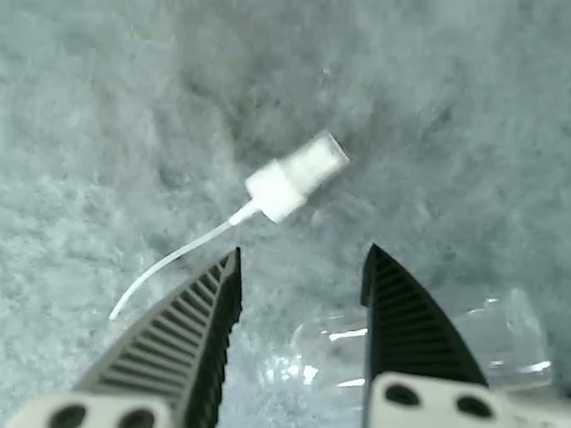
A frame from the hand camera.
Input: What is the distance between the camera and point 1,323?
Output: ~22.9cm.
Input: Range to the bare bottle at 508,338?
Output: ~17.7cm.
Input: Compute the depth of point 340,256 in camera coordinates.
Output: ~18.5cm.
